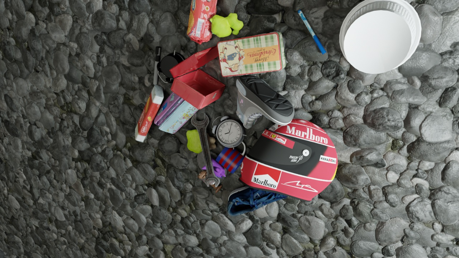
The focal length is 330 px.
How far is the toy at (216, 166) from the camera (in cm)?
119.1
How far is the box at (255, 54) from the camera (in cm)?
101.2
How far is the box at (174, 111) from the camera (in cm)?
119.2
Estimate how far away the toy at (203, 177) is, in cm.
125.0
